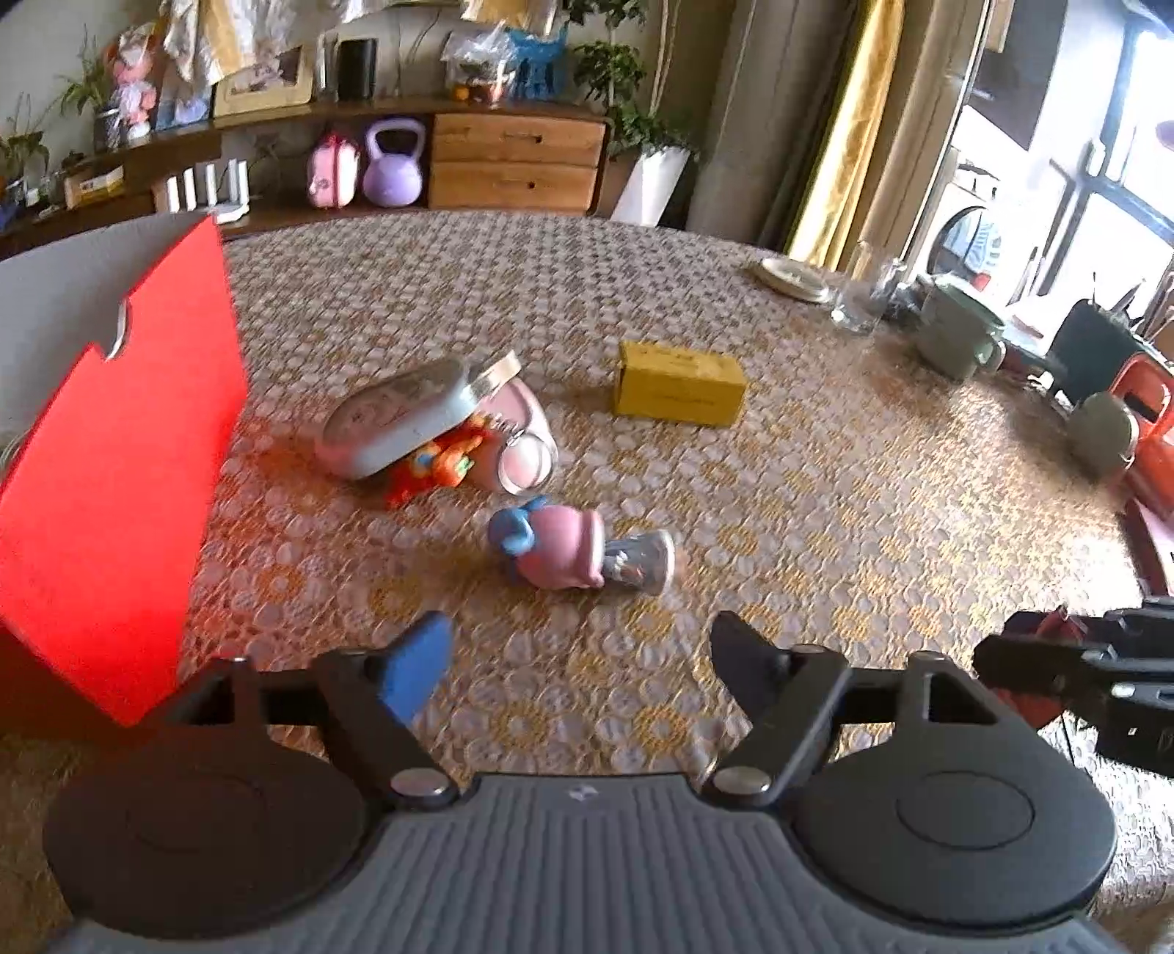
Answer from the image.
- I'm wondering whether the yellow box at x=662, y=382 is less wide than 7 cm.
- yes
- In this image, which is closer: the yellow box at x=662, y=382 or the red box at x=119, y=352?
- the red box
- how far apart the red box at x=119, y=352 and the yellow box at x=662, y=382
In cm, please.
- around 24.6 cm
